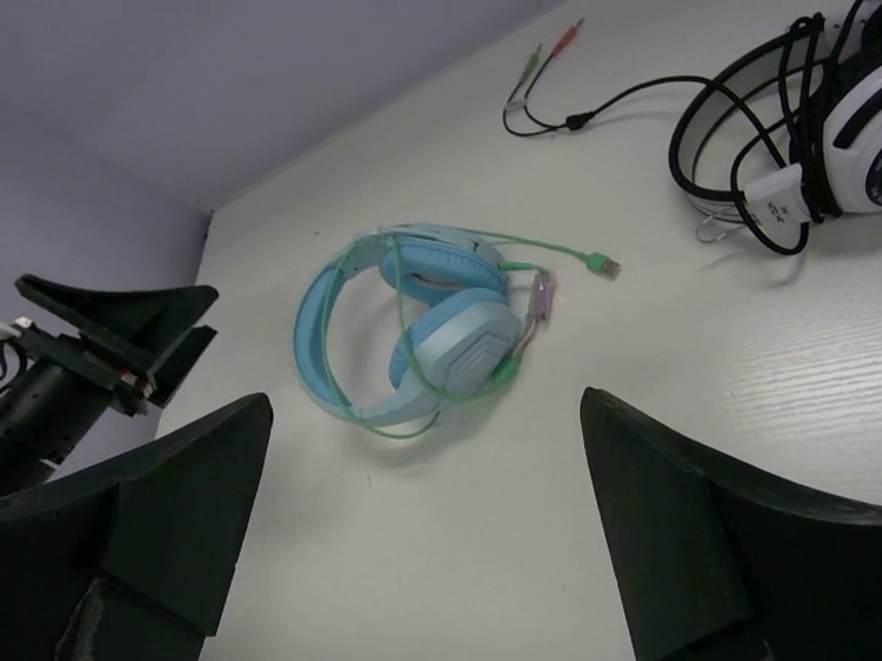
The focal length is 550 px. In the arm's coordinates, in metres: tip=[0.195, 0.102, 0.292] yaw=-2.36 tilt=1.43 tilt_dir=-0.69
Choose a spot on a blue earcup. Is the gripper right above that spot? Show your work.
Blue earcup: at (448, 309)
Where the gripper would land: (695, 537)
Error right in the picture ≈ -0.127 m
Error up in the picture ≈ 0.176 m
Picture right, in the arm's axes = (cos(yaw), sin(yaw)) = (cos(-2.36), sin(-2.36)) = (-0.710, -0.704)
Picture up, in the arm's axes = (-sin(yaw), cos(yaw)) = (0.704, -0.710)
Move = error right × picture right + error up × picture up = -0.127 × (-0.710, -0.704) + 0.176 × (0.704, -0.710) = (0.214, -0.036) m
Goal = tip + move = (0.195, 0.102) + (0.214, -0.036) = (0.409, 0.066) m
Distance to move = √(0.214² + (-0.036)²) = 0.217 m
Lined up (within 0.02 m)? 0.217 ≥ 0.02, so no
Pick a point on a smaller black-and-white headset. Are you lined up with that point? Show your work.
Smaller black-and-white headset: at (831, 178)
Where the gripper would land: (695, 537)
Error right in the picture ≈ 0.135 m
Error up in the picture ≈ 0.176 m
Picture right, in the arm's axes = (cos(yaw), sin(yaw)) = (cos(-2.36), sin(-2.36)) = (-0.710, -0.704)
Picture up, in the arm's axes = (-sin(yaw), cos(yaw)) = (0.704, -0.710)
Move = error right × picture right + error up × picture up = 0.135 × (-0.710, -0.704) + 0.176 × (0.704, -0.710) = (0.028, -0.220) m
Goal = tip + move = (0.195, 0.102) + (0.028, -0.220) = (0.223, -0.118) m
Distance to move = √(0.028² + (-0.220)²) = 0.222 m
Lined up (within 0.02 m)? 0.222 ≥ 0.02, so no
